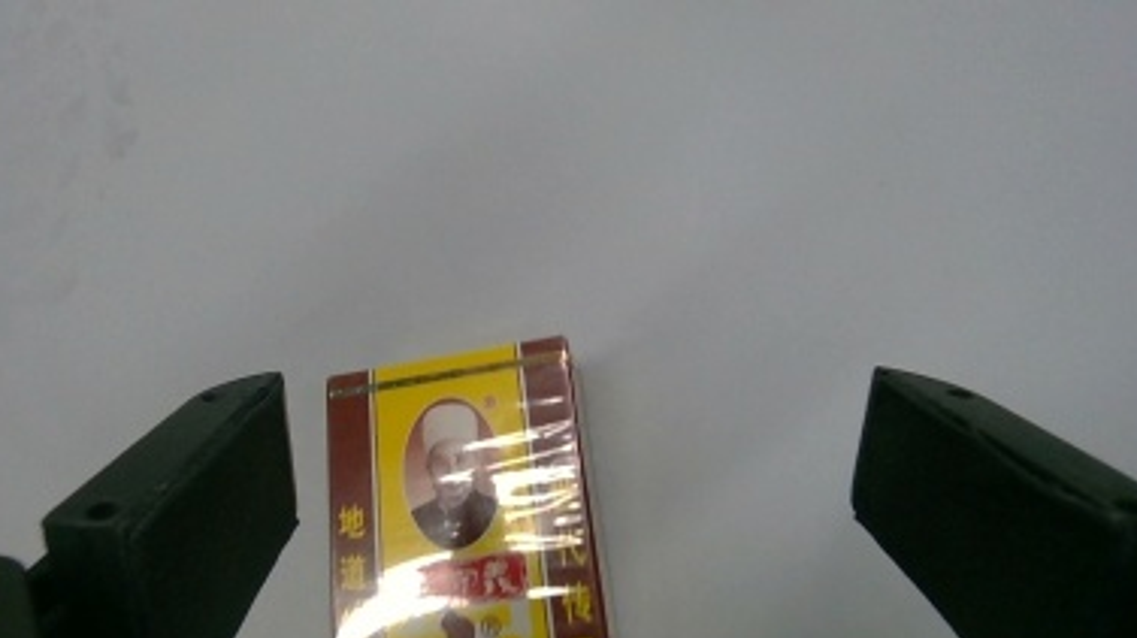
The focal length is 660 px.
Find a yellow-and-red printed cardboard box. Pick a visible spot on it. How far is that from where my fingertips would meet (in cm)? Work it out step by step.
Where the fingertips would meet: at (561, 406), depth ≈ 11.4 cm
Yellow-and-red printed cardboard box: at (467, 582), depth ≈ 13.8 cm
Ahead = object depth − fingertip depth = 13.8 − 11.4 = 2.4 cm
Right of the fingertips ≈ -1.8 cm
Down from the fingertips ≈ 3.8 cm
Distance = √(ahead² + right² + down²) = √(2.4² + (-1.8)² + 3.8²) = 4.8 cm
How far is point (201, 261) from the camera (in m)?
0.21
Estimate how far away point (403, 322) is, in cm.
18.6
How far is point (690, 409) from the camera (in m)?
0.16
